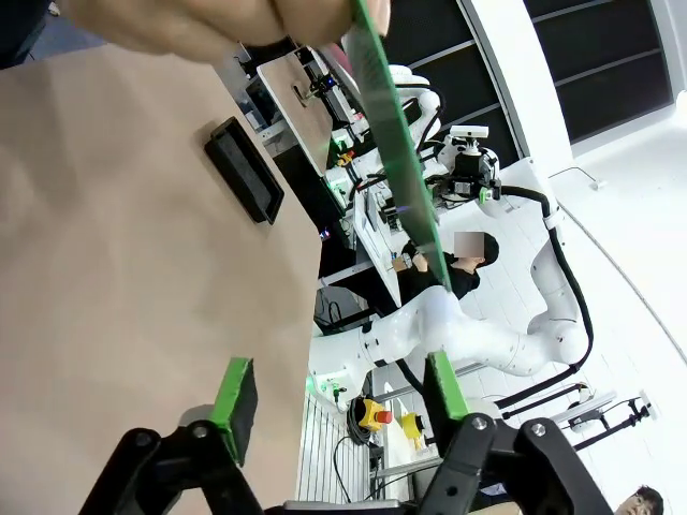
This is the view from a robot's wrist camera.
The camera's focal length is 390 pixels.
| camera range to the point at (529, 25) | 362 cm. |
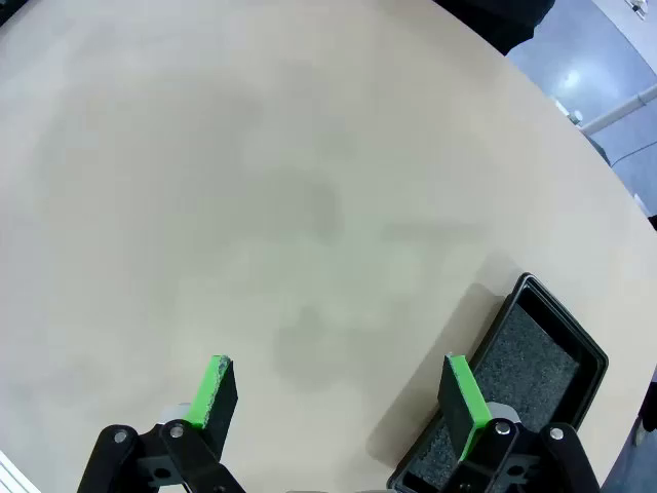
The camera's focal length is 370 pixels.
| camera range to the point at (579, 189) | 31 cm. |
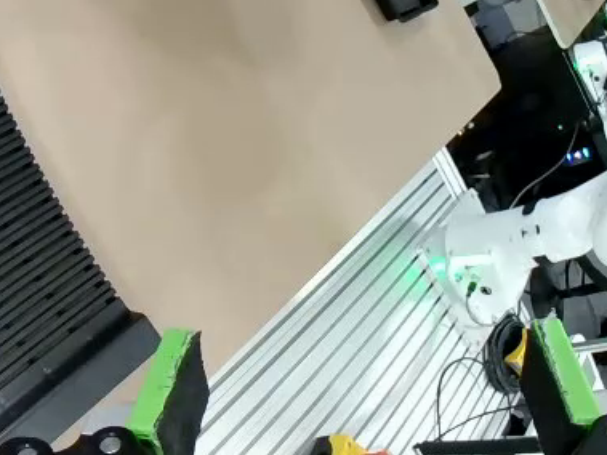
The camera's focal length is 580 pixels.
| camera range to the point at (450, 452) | 79 cm. |
